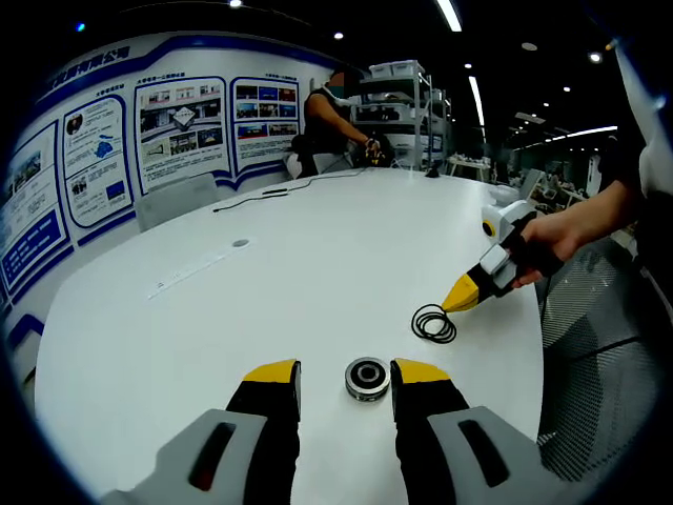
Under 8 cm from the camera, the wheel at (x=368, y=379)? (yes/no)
no

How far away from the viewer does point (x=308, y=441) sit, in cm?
It's roughly 13.7 cm from the lens.

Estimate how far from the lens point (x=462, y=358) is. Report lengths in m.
Somewhere near 0.201 m.

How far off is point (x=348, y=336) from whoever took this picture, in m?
It's 0.245 m away.

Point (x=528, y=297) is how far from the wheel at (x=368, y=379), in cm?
It's about 30.2 cm.

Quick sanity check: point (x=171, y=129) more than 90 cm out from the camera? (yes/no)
yes

